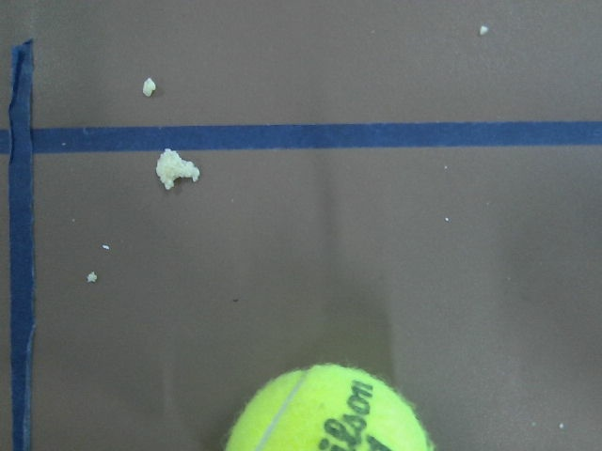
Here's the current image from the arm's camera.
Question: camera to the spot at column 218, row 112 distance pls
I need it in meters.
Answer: roughly 0.176 meters

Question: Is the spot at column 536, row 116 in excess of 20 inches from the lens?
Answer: no

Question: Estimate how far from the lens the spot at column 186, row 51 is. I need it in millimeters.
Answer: roughly 175 millimeters

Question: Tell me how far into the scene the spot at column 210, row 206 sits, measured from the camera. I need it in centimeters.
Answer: roughly 17.5 centimeters

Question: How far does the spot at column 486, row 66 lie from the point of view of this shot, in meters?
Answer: roughly 0.178 meters

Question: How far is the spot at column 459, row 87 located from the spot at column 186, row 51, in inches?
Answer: roughly 4.4 inches

